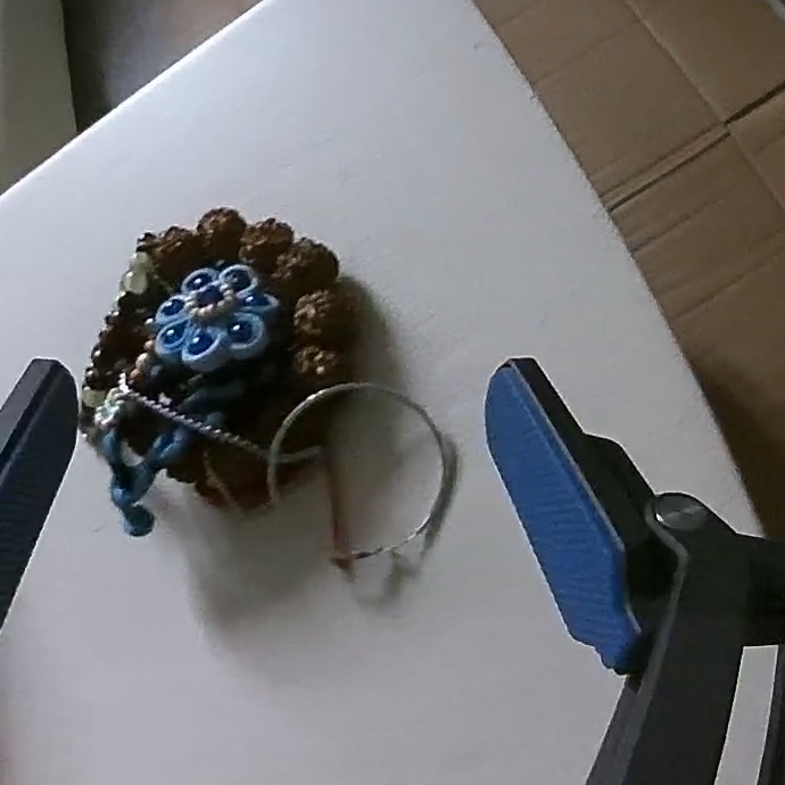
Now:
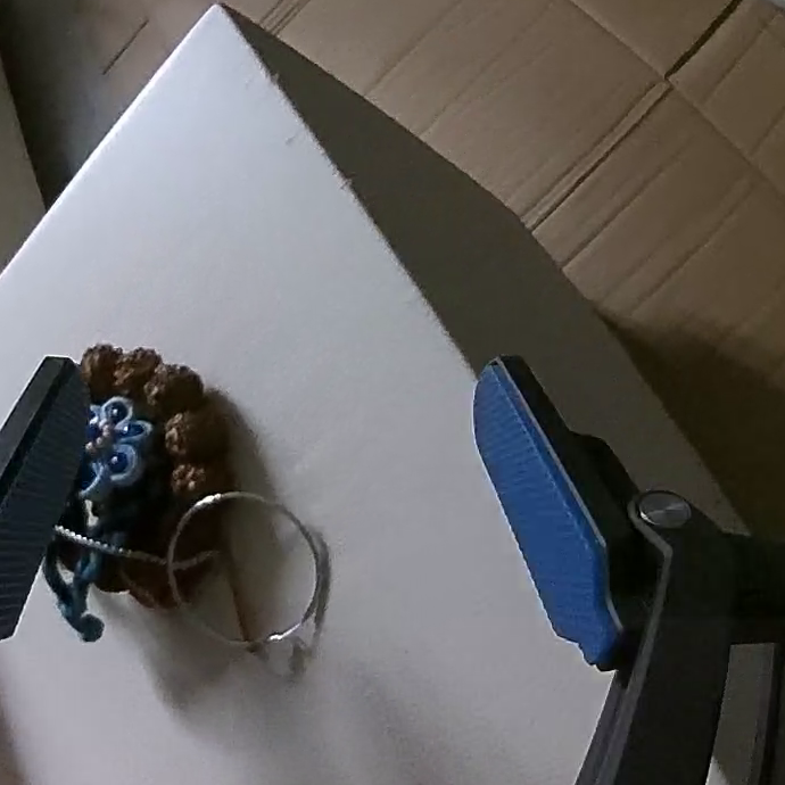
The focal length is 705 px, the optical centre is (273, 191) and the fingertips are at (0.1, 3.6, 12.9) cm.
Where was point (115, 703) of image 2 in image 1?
[137, 622]
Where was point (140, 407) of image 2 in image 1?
[266, 280]
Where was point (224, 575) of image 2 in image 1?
[322, 479]
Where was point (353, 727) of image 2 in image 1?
[442, 661]
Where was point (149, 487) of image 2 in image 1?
[263, 367]
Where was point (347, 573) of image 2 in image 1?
[472, 489]
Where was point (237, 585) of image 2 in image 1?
[336, 490]
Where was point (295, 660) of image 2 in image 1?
[392, 580]
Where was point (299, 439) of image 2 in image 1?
[446, 339]
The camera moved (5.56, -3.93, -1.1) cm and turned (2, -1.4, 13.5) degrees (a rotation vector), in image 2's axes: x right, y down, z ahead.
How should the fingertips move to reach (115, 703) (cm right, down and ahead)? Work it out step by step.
Same point in image 1: (137, 622)
Lens distortion: too large to triangulate
Depth ≈ 21.8 cm
Right of the camera ≈ -6.2 cm
Down from the camera ≈ 20.2 cm
Offset = (right, down, depth) − fingertips = (-6.2, 20.2, 21.8) − (0.1, 3.6, 12.9) = (-6.3, 16.6, 8.9) cm
Between the fingers? no
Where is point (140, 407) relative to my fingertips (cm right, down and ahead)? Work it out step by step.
Same point in image 1: (266, 280)
Lens distortion: small
Without the rotation = (266, 280) rotated by (-2, 1.4, -13.5) degrees = (307, 302)
Disparity in x = 307 − 140 = 167 px
Pixels from centre = 307 − 273 = 34 px
Depth = (focal length × move right − pixels from centre × move ahead) / disparity = (705 × 5.56 − 34 × (-1.1)) / 167 = (3919.8 − (-37.4)) / 167 = 3957.2 / 167 = 23.7 cm
Right of the camera ≈ -4.7 cm
Down from the camera ≈ 7.6 cm
Offset = (right, down, depth) − fingertips = (-4.7, 7.6, 23.7) − (0.1, 3.6, 12.9) = (-4.8, 4.0, 10.8) cm
Between the fingers? no
